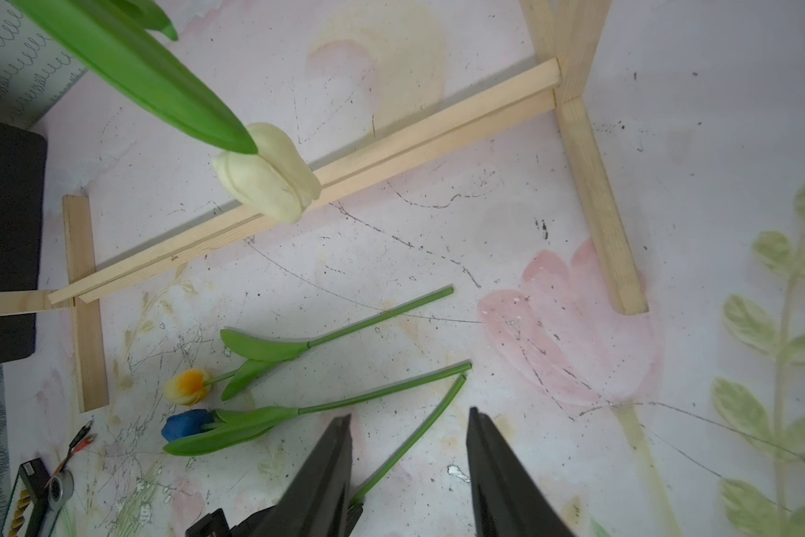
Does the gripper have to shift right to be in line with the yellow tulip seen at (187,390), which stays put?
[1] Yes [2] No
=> 2
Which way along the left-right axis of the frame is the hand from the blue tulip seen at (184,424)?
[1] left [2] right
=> 2
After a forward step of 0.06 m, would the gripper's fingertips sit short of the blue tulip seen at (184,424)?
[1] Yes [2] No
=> 1
